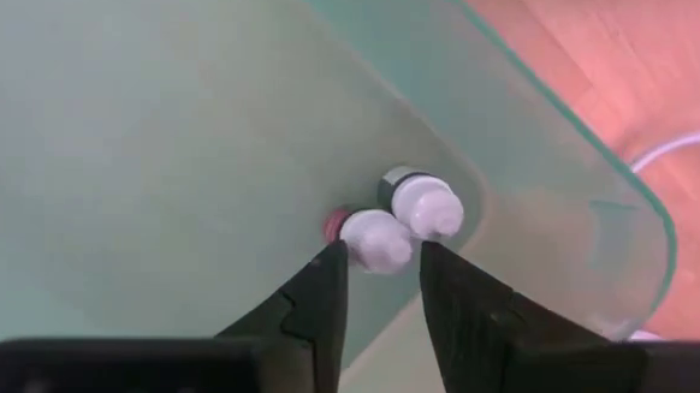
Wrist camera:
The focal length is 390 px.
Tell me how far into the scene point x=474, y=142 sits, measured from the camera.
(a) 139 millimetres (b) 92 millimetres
(a)
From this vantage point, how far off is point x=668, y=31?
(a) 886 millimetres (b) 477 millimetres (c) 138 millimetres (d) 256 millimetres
(c)
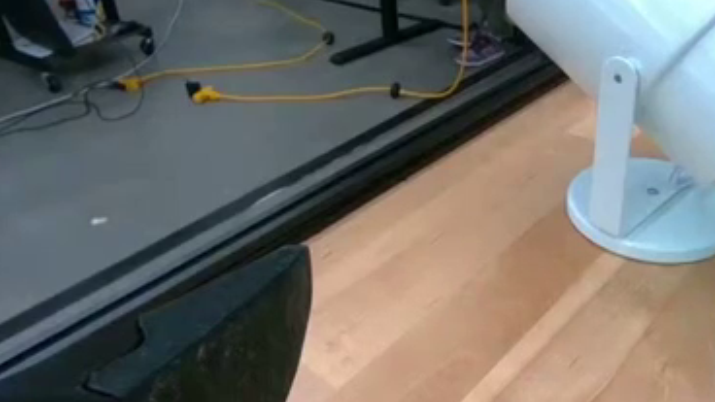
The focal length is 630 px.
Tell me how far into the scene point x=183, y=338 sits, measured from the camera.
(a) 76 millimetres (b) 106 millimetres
(a)
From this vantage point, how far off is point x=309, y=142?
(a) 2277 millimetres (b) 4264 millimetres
(a)
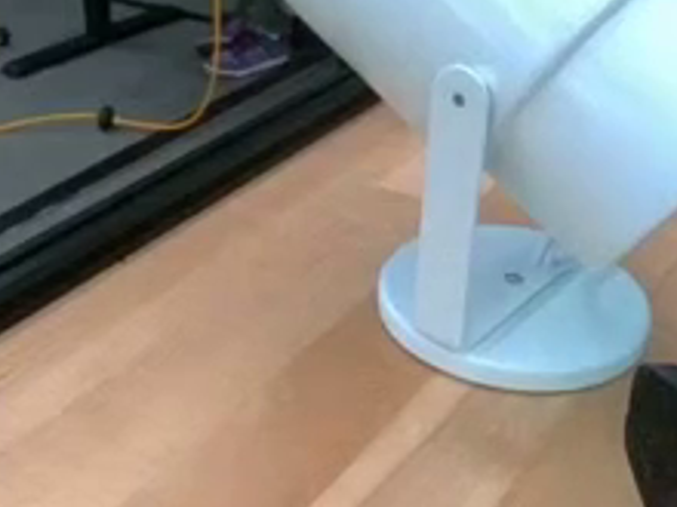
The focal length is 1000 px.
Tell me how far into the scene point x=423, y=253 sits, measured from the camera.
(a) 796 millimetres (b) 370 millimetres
(b)
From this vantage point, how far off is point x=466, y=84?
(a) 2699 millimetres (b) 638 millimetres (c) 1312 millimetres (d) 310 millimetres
(d)
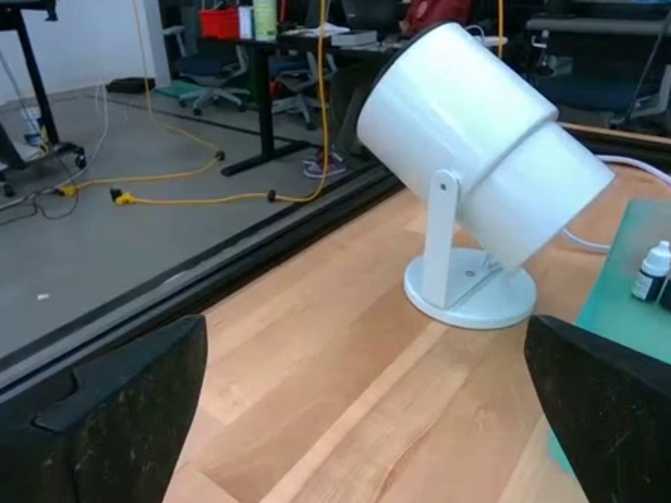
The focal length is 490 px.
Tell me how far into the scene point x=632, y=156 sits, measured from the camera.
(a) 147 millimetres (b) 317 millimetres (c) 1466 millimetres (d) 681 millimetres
(d)
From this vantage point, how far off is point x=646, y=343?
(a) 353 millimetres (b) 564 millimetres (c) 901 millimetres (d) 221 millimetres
(a)
